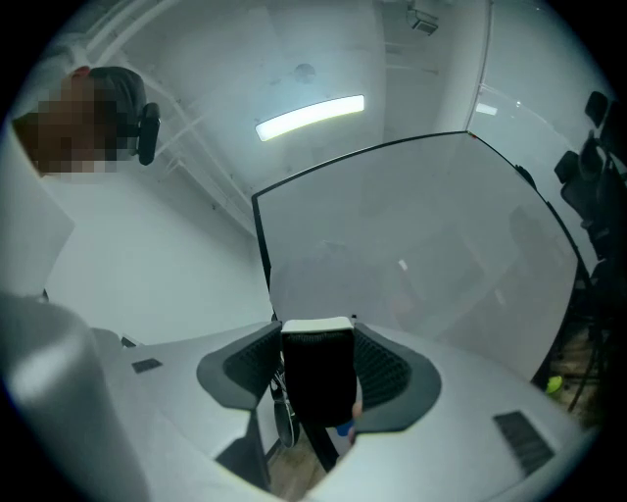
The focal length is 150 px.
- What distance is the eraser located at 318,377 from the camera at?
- 0.085 m
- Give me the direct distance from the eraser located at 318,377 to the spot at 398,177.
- 0.508 m
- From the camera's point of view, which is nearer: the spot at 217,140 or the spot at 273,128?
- the spot at 273,128
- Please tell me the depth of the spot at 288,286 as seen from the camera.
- 0.311 m
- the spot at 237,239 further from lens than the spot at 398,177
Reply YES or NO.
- YES
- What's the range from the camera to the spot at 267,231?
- 0.403 m
